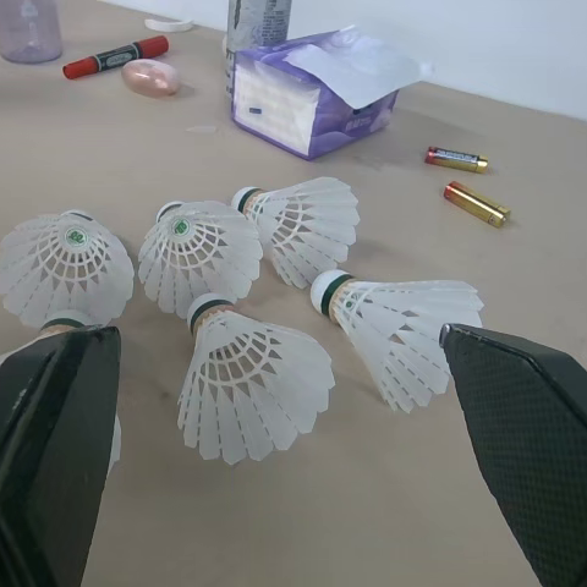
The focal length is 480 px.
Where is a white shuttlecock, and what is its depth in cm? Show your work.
Position in the image: (202, 250)
Opposite edges: (140, 259), (259, 259)
Apparent size = 259 − 140 = 119 px
Physical size ≈ 6.2 cm
Depth = focal length × physical size ÷ apparent size = 480 × 6.2 ÷ 119 = 25.0 cm
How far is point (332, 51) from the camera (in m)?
0.39
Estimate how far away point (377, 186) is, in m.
0.36
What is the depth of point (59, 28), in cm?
51.3
